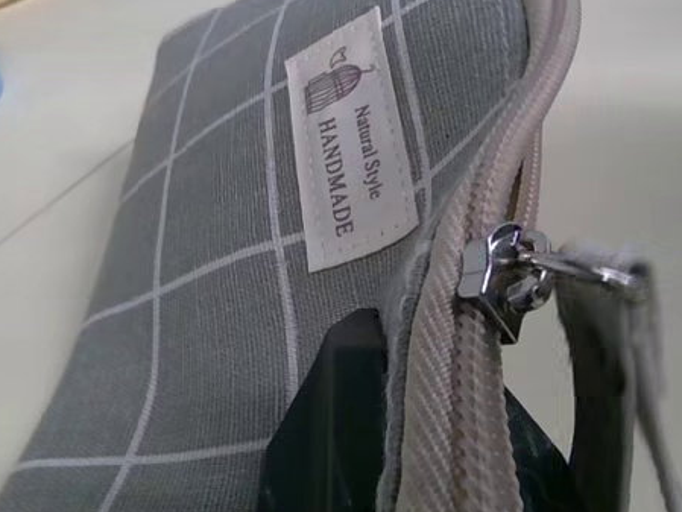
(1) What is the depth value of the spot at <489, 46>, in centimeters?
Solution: Estimated at 11.6 cm.
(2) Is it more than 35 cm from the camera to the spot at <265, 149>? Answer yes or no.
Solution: No
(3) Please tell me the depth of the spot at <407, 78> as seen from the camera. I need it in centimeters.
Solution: Close to 12.6 cm.
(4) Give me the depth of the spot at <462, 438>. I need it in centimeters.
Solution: 6.0 cm.
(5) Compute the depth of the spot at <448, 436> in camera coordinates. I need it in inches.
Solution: About 2.4 in.
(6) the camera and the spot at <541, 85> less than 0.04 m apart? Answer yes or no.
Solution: No
